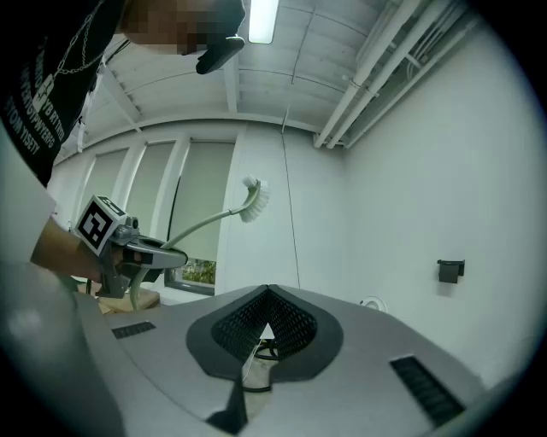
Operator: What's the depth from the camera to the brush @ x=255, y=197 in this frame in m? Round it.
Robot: approx. 0.3 metres
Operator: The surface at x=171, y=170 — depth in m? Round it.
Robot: approx. 1.3 metres
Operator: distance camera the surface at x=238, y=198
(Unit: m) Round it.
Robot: approx. 1.3 metres
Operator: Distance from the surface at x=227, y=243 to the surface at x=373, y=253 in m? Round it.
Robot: approx. 1.5 metres
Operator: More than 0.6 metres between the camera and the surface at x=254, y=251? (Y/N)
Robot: Y
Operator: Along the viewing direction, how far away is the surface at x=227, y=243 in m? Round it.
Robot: approx. 1.2 metres
